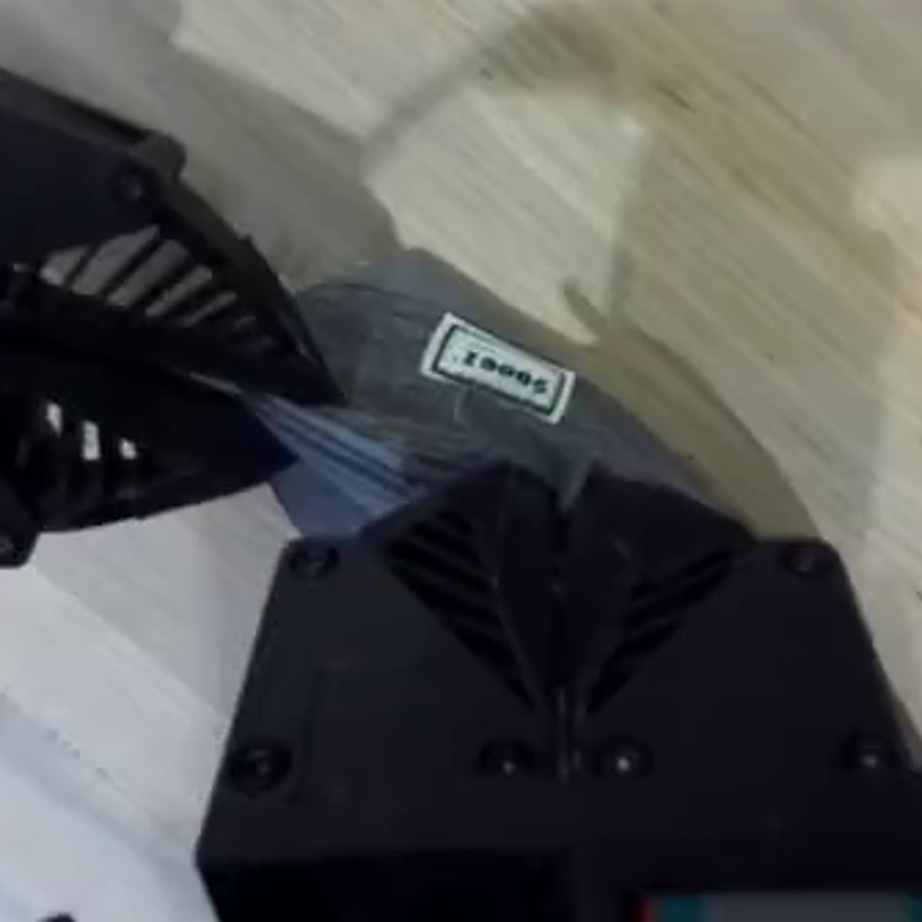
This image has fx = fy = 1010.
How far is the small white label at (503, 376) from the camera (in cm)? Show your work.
True size ≈ 3.9 cm
Edge pixels: (426, 339), (567, 408)
Size in pixels = sqrt((567 - 426)^2 + (408 - 339)^2) = 157 px
Distance from the camera = focal length * true size / size in pixels = 1010 * 3.9 / 157 = 25.1 cm
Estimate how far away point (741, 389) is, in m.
0.288
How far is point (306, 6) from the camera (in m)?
0.269
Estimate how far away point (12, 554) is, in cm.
19.8
